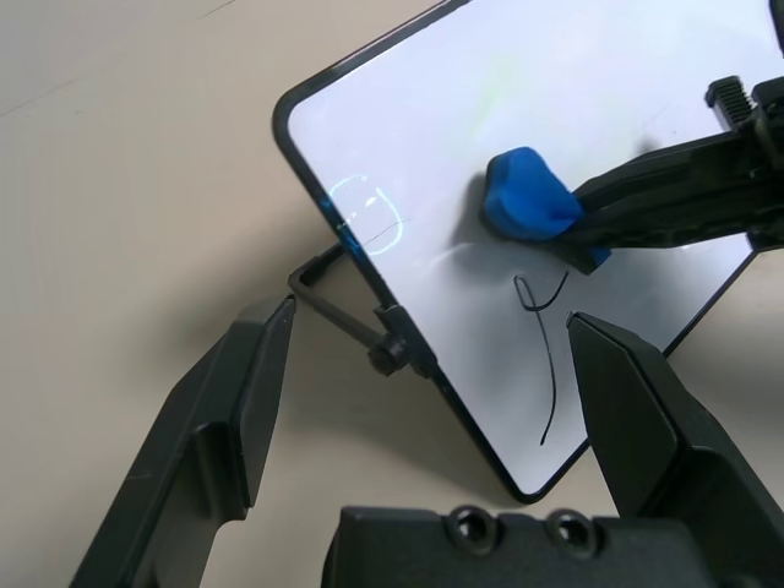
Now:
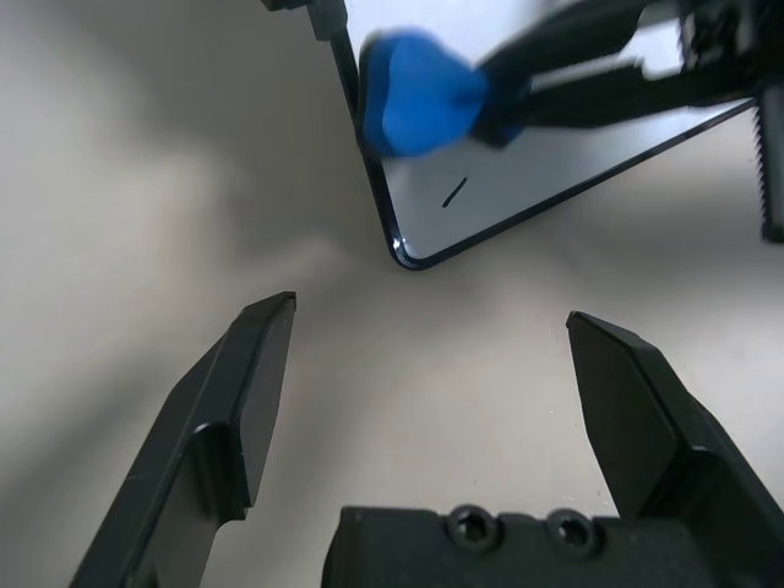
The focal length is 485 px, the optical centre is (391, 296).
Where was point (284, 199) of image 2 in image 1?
[388, 409]
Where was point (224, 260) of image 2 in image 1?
[346, 465]
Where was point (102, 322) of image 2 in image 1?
[258, 526]
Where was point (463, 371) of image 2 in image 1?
hidden
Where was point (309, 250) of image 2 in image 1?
[412, 451]
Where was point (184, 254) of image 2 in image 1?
[315, 463]
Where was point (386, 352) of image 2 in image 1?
hidden
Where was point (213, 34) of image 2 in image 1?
[326, 286]
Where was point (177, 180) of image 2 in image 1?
[307, 403]
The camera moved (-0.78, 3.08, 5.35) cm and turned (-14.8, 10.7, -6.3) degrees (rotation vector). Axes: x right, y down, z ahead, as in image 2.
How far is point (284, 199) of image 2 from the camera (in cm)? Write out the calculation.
Same point in image 1: (388, 409)
Lens distortion: small
Corrected for the turn = (388, 409) rotated by (14.8, -10.7, 6.3) degrees = (292, 277)
Parallax in y = 277 - 199 = 78 px
Pixels from centre = 277 - 296 = -19 px
Depth = (focal length × move down - pixels from centre × move ahead) / parallax = (485 × 3.08 - (-19) × 5.35) / 78 = (1493.8 - (-101.65)) / 78 = 1595.45 / 78 = 20.5 cm
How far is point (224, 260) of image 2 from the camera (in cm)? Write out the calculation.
Same point in image 1: (346, 465)
Lens distortion: small
Corrected for the turn = (346, 465) rotated by (14.8, -10.7, 6.3) degrees = (245, 326)
Parallax in y = 326 - 260 = 66 px
Pixels from centre = 326 - 296 = 30 px
Depth = (focal length × move down - pixels from centre × move ahead) / parallax = (485 × 3.08 - 30 × 5.35) / 66 = (1493.8 - 160.5) / 66 = 1333.3 / 66 = 20.2 cm
